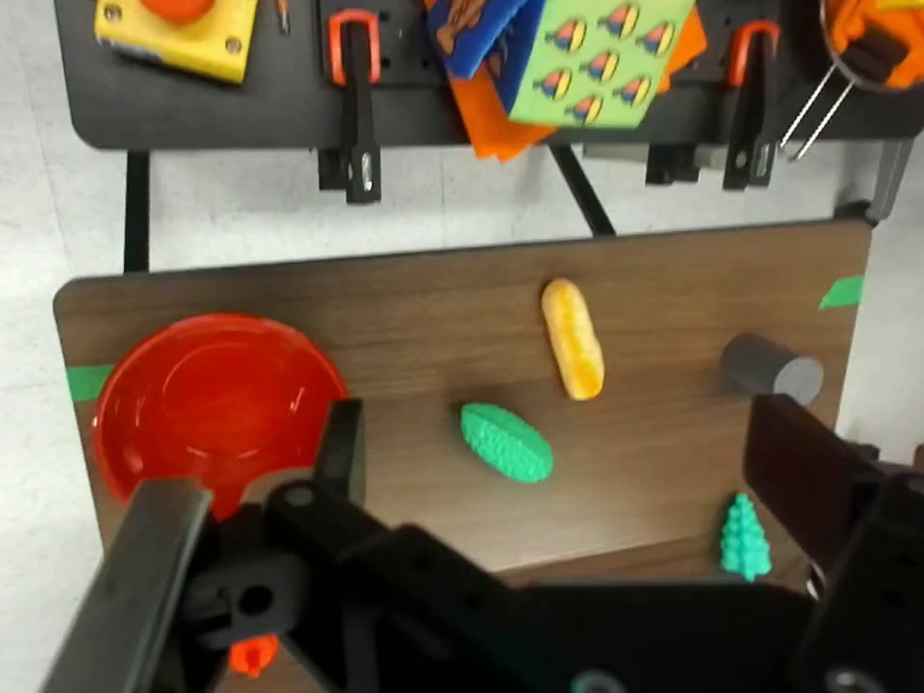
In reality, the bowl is 15cm wide.
